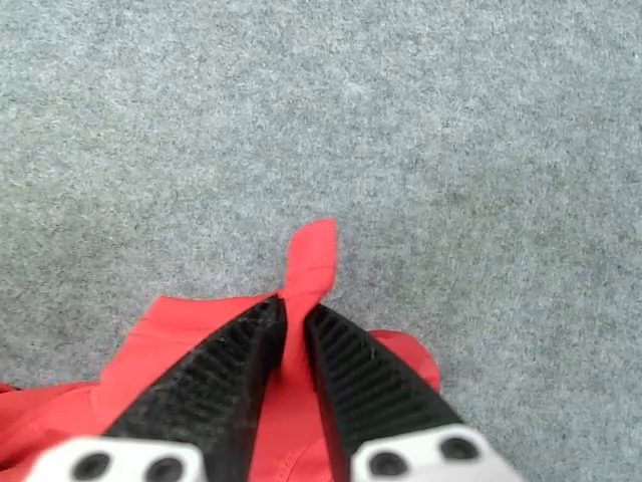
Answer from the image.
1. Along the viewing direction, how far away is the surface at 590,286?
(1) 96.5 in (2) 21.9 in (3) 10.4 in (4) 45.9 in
3
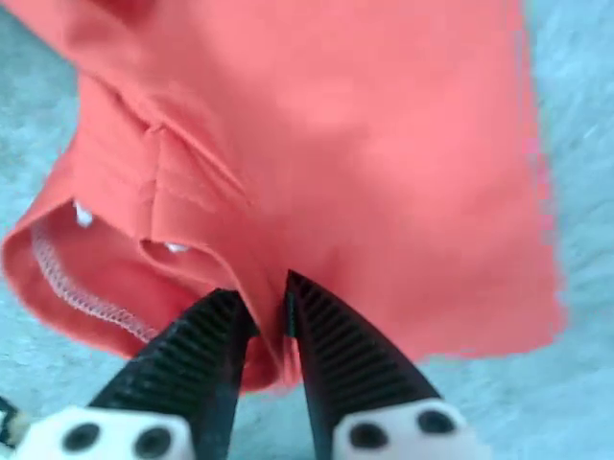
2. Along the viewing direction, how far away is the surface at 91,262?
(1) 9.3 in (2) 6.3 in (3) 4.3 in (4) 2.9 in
2
